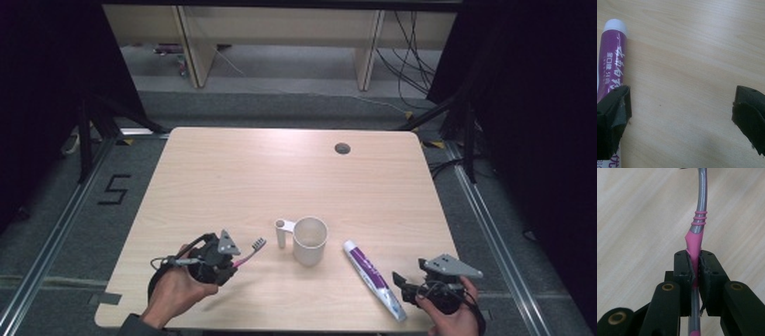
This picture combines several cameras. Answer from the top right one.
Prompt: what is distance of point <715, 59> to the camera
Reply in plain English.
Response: The camera is 0.182 metres from point <715, 59>.

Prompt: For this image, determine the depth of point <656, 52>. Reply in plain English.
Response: That's 0.184 metres.

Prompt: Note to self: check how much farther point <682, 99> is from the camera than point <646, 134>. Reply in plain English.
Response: Depth difference is 0.020 metres.

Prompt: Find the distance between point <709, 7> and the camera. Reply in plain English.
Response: Roughly 0.242 metres from the viewpoint.

